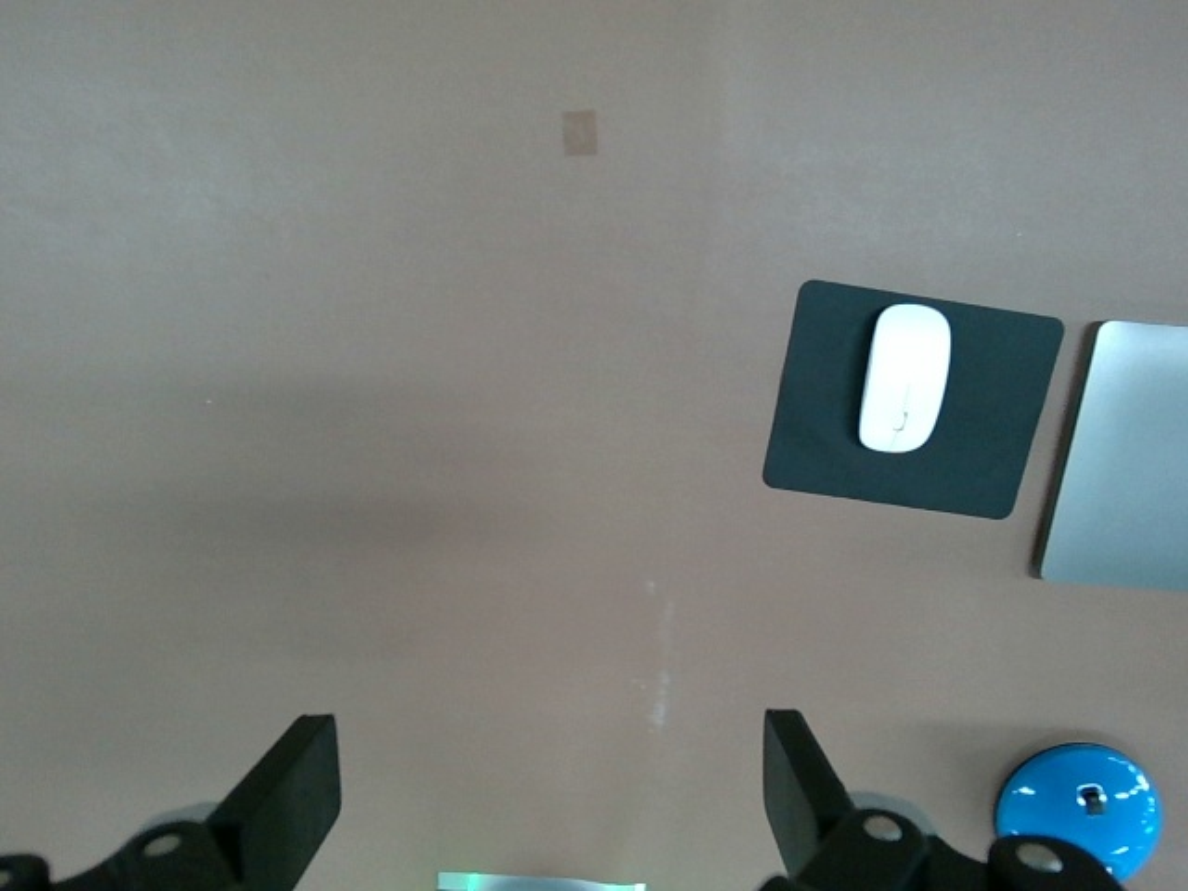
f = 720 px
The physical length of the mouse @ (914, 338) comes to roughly eleven centimetres.
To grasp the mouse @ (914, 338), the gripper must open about six centimetres.
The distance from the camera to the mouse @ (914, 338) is fifty-two centimetres.
